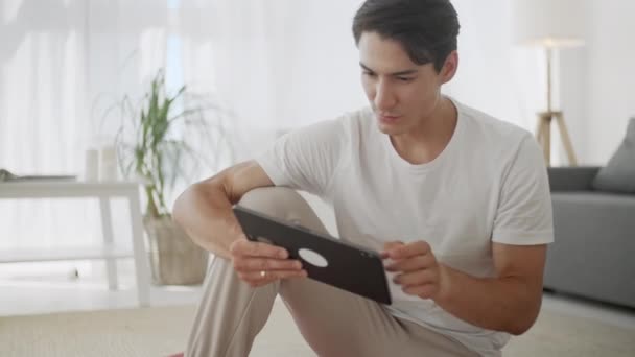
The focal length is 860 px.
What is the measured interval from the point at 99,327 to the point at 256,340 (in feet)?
1.89

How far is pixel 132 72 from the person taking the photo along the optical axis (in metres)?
3.96

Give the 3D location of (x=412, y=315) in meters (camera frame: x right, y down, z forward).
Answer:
(0.18, 0.26, 1.61)

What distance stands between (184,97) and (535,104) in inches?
83.1

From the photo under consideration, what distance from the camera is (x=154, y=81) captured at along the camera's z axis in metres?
3.73

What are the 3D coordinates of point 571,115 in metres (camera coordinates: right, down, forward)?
(1.48, -0.37, 4.98)

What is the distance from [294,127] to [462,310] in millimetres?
3083

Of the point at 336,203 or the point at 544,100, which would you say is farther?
the point at 544,100

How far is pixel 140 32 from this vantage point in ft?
13.1

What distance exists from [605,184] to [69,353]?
2.28 meters

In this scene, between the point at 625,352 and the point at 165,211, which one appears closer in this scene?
the point at 625,352

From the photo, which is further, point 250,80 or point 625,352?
point 250,80

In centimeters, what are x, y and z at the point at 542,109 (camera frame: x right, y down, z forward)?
(130, -40, 495)

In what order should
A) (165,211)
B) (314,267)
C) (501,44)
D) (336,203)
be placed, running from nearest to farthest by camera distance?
(314,267) → (336,203) → (165,211) → (501,44)

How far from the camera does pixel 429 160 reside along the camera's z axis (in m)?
1.59

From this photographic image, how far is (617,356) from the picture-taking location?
94.8 inches

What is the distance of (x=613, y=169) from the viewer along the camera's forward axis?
11.7ft

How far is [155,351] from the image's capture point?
97.9 inches

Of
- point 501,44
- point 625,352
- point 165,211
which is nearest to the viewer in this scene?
point 625,352

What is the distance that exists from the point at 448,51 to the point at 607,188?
7.59 ft

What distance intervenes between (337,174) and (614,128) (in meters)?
3.43

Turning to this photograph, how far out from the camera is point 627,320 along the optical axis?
2955 mm

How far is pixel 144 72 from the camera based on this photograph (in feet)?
13.1
